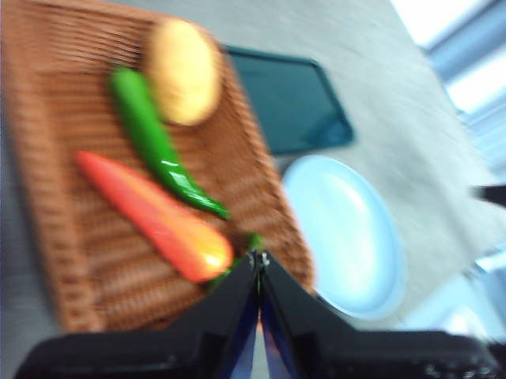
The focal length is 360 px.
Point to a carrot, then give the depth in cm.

column 154, row 215, 27.2 cm

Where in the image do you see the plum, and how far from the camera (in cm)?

I'd need a view that shows the plum, and this one doesn't.

